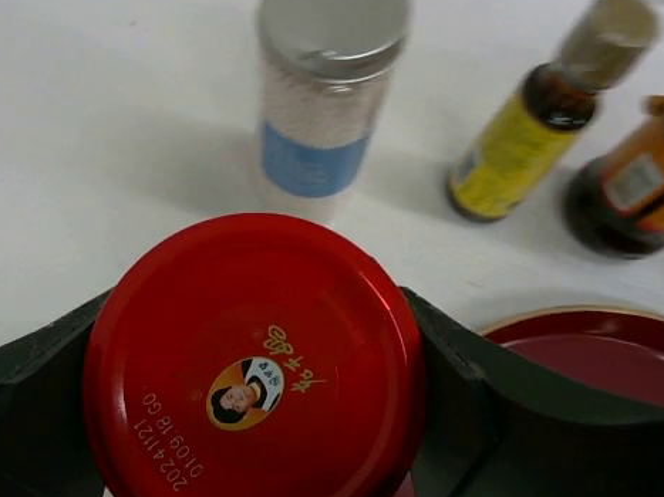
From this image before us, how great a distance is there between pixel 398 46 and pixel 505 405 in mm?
164

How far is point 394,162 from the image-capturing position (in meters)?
0.359

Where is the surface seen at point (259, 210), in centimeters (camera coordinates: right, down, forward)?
(-4.4, -2.3, 33.5)

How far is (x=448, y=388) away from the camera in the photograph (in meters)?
0.101

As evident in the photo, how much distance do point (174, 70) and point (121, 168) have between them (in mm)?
81

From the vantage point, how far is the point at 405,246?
339 mm

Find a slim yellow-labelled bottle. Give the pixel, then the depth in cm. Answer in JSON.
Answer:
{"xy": [516, 145], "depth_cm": 27.8}

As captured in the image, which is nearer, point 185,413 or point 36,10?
point 185,413

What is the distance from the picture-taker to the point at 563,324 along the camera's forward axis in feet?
1.036

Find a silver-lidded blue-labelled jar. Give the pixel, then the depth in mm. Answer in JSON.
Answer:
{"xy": [324, 74], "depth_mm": 205}

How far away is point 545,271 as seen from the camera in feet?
1.134

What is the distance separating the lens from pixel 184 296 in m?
0.105

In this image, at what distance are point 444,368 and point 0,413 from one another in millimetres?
73

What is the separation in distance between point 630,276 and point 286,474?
12.43 inches

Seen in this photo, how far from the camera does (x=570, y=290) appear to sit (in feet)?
1.127

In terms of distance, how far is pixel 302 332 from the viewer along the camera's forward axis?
107mm

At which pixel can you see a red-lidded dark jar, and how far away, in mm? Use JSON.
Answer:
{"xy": [253, 386], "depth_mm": 103}

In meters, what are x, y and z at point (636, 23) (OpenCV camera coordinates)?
(0.114, -0.085, 0.218)

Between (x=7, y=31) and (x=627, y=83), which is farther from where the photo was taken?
(x=627, y=83)

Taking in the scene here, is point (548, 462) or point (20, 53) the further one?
point (20, 53)
